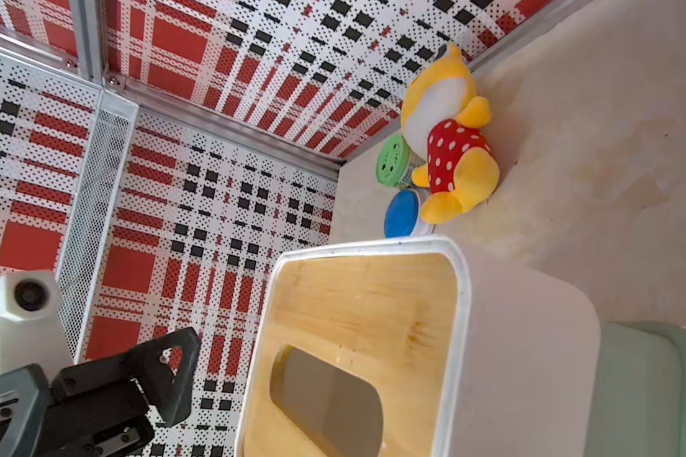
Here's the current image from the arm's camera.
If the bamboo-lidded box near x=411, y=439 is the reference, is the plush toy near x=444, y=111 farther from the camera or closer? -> farther
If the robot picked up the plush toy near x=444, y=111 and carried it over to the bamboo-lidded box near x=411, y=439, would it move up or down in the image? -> down
